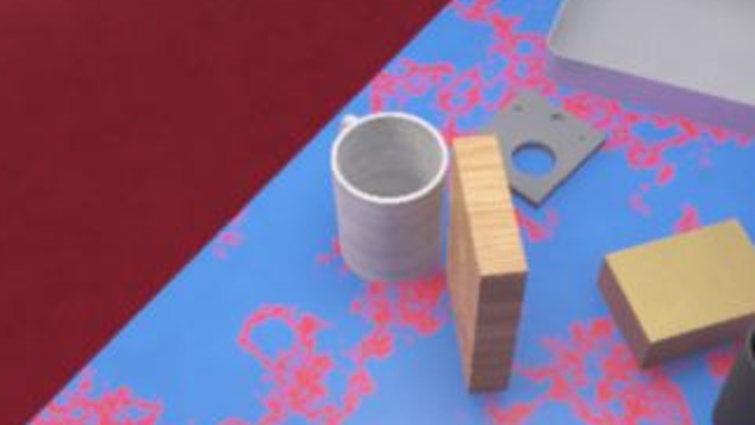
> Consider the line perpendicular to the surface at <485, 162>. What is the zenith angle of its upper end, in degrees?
0 degrees
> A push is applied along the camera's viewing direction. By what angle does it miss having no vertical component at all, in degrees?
53 degrees
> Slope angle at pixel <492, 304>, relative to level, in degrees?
90 degrees
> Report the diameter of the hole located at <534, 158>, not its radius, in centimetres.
4 cm
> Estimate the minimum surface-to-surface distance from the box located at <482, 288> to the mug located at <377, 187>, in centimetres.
1 cm
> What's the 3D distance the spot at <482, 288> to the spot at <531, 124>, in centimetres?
30 cm
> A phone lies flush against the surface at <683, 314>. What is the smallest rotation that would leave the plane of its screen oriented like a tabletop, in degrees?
0 degrees
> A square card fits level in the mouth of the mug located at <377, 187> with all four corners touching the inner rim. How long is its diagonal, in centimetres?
8 cm
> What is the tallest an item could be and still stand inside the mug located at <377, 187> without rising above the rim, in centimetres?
11 cm
